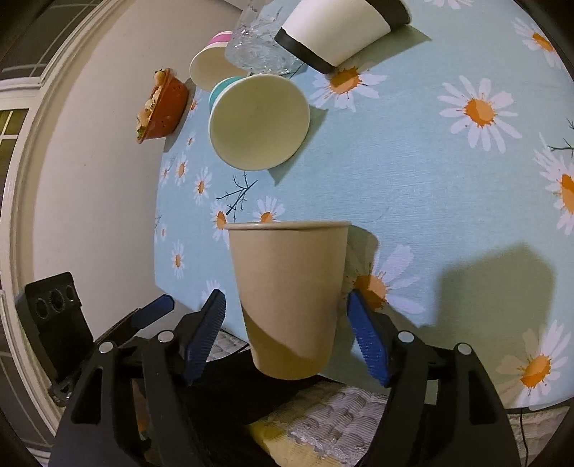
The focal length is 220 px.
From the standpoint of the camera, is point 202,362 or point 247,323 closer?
point 202,362

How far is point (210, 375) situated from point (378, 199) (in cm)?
38.2

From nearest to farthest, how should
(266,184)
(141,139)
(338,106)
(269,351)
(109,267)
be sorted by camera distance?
(269,351), (338,106), (266,184), (141,139), (109,267)

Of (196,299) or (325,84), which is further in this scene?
(196,299)

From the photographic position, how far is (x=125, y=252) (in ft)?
1.939

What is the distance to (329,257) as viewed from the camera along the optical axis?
4.06 inches

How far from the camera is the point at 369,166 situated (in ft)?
0.413

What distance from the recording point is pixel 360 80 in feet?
0.413

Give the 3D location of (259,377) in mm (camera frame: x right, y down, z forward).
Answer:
(-46, 256, 347)

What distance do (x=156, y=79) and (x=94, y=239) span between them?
0.507 meters

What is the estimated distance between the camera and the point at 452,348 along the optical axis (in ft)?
0.276

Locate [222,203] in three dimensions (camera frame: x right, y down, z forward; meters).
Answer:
(-0.070, -0.039, 0.239)

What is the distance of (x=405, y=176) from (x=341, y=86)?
0.090 meters

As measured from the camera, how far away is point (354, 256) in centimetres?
13.2

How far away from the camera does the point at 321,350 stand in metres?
0.117

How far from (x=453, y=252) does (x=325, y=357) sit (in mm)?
97

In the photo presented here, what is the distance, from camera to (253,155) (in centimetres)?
15.4
